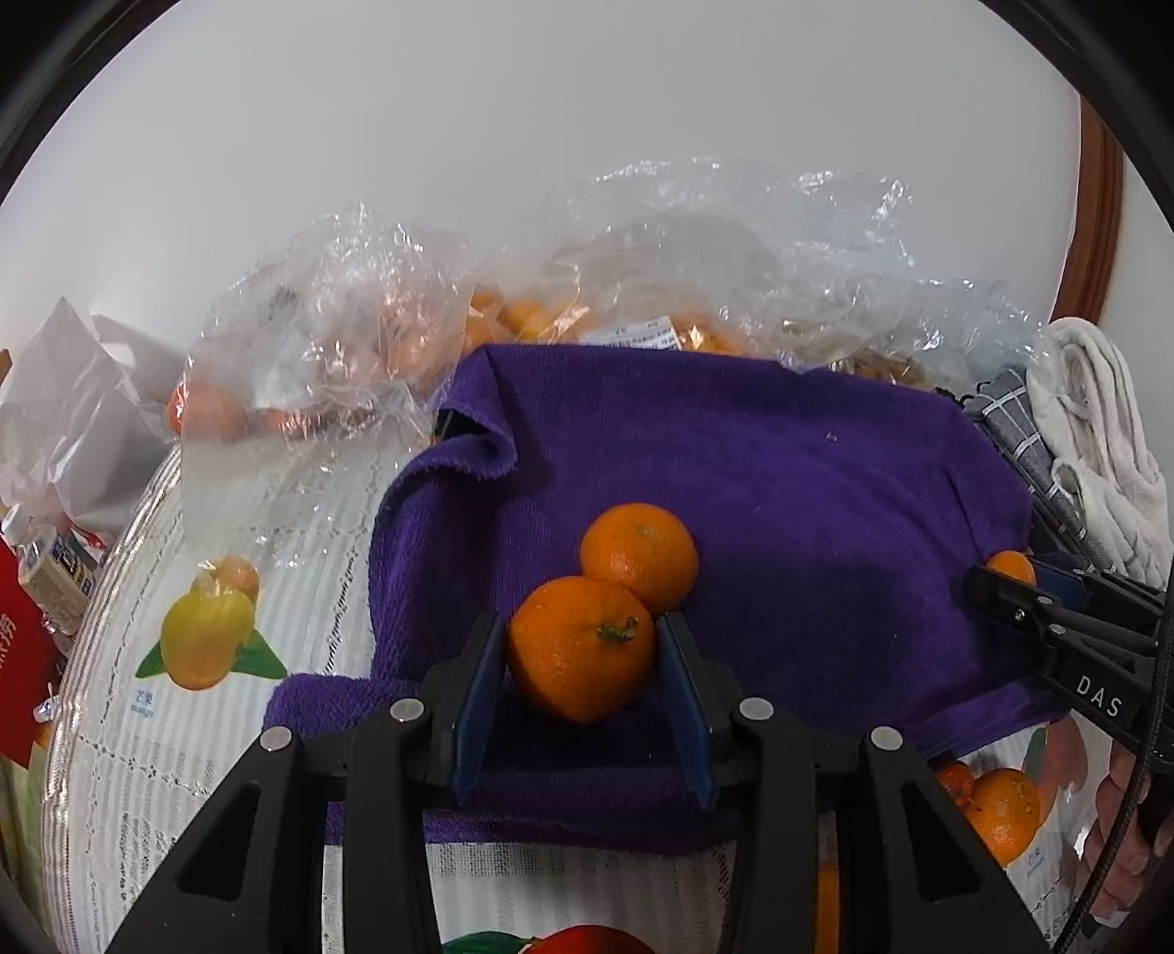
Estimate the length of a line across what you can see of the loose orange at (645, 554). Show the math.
Physical size ≈ 3.9 cm
Edges: (591, 523), (693, 582)
Size in pixels = √((693 − 591)² + (582 − 523)²) = 118 px
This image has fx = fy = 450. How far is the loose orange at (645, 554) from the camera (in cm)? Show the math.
Depth = focal length × physical size ÷ size in pixels = 450 × 3.9 ÷ 118 = 14.9 cm
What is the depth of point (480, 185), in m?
0.253
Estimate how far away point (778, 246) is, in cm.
26.0
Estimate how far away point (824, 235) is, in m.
0.241
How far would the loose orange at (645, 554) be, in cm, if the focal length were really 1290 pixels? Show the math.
Depth = focal length × physical size ÷ size in pixels = 1290 × 3.9 ÷ 118 = 42.6 cm
